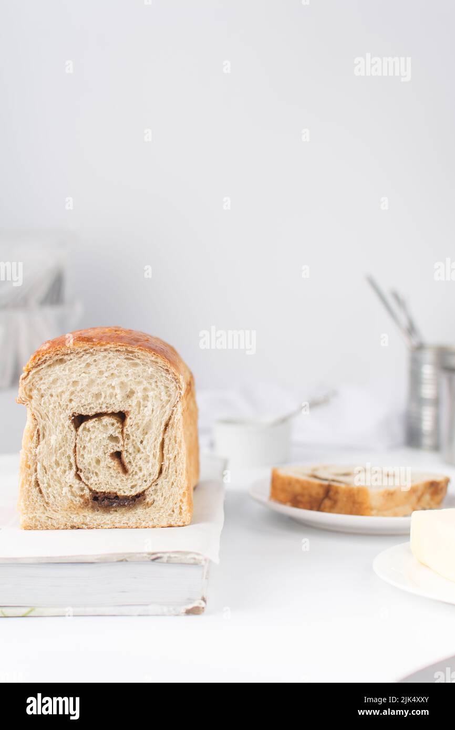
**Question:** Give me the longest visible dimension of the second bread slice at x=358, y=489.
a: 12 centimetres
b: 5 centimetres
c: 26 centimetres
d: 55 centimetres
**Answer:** a

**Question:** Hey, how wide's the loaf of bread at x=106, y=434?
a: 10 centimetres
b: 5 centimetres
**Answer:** a

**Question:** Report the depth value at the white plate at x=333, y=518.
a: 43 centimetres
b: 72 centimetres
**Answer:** b

